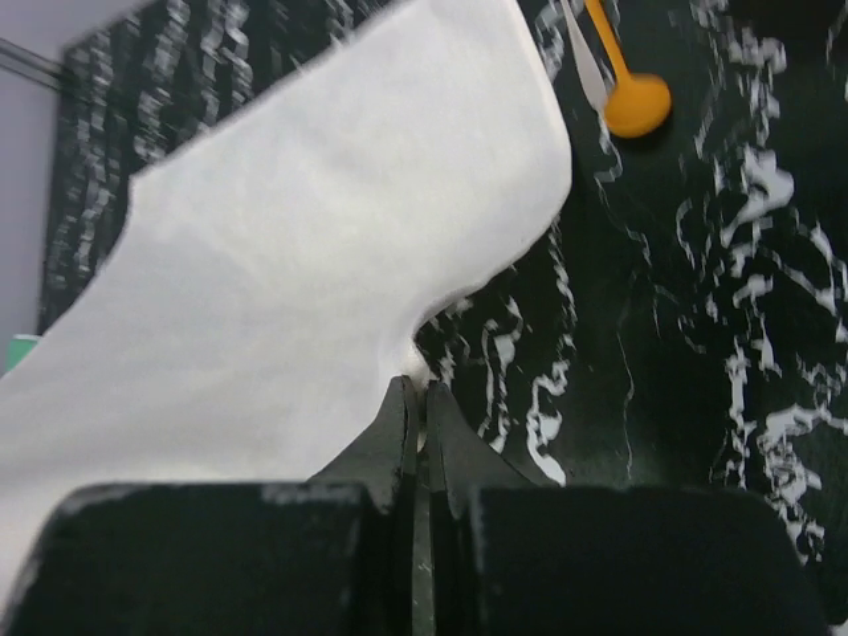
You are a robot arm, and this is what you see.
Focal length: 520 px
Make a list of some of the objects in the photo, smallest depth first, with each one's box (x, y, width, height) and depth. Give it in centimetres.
- orange spoon: [586, 0, 86, 138], 33.0 cm
- silver knife: [560, 0, 48, 114], 35.7 cm
- green object: [5, 335, 33, 36], 65.8 cm

